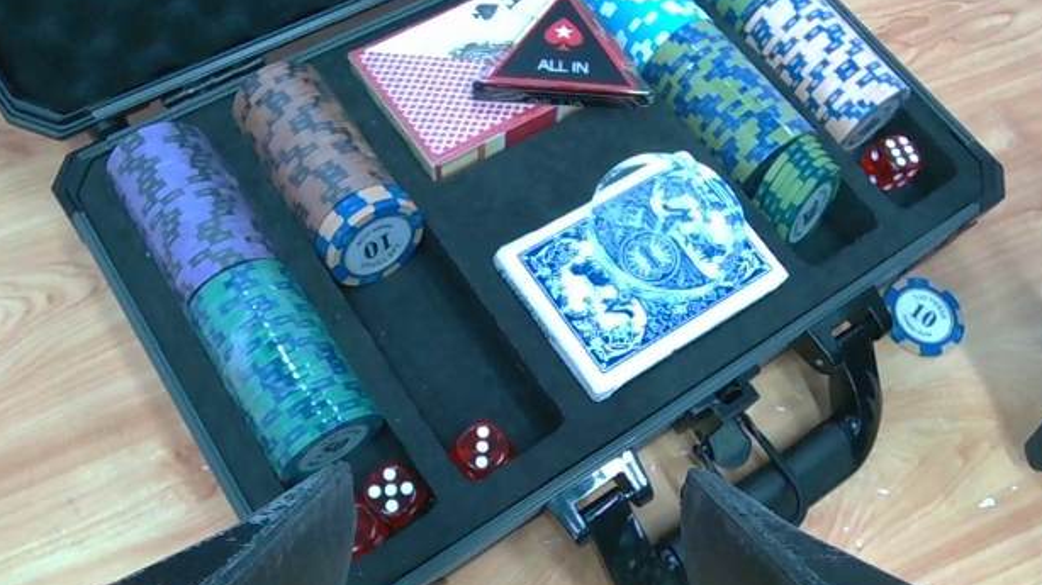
**Question:** Determine whether the blue card deck at (647, 265) is wider than 5 cm.
**Answer:** Yes

**Question:** Compute the depth of the case at (89, 56) in camera coordinates. A rough figure will do.
**Answer:** 28 cm

**Question:** how big is the blue card deck at (647, 265) lengthwise
A rough figure will do.
**Answer:** 9 cm

**Question:** depth from camera for the blue card deck at (647, 265)
A rough figure will do.
**Answer:** 26 cm

